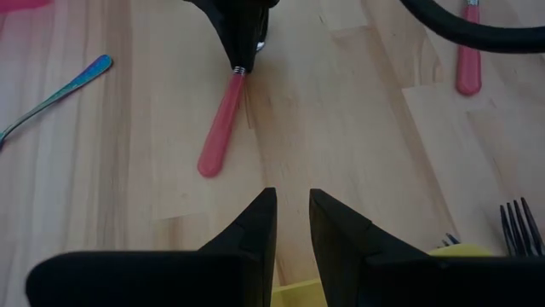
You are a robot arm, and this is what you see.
In this image, the black fork at (521,231) sits on the gripper's right.
Along where the gripper points, the separation between its tips and the black fork at (521,231) is 75 millimeters.
